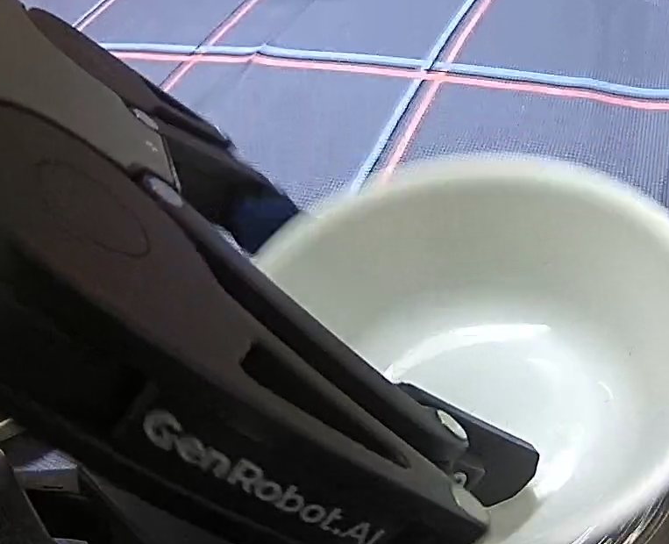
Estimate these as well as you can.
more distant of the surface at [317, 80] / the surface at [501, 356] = the surface at [317, 80]
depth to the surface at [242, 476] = 75mm
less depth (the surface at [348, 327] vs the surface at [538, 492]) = the surface at [538, 492]
